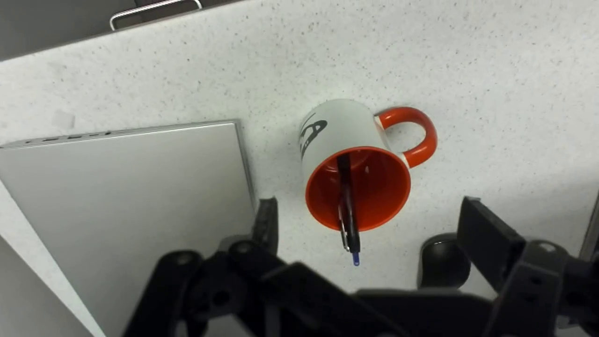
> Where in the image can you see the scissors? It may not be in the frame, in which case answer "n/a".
n/a
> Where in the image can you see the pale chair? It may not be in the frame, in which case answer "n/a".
n/a
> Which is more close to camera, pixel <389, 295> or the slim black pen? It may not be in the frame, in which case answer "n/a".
Pixel <389, 295>.
